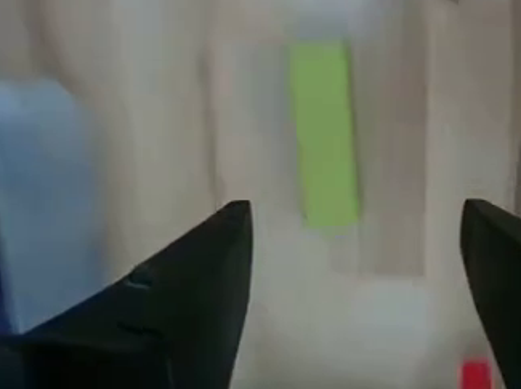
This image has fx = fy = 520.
I'd like the real length of the yellow-green block located at (323, 133), please.
about 3.1 inches
From this photo, how wide is the yellow-green block located at (323, 133)?
about 0.9 inches
Depth estimate for the yellow-green block located at (323, 133), please.
about 8.5 inches
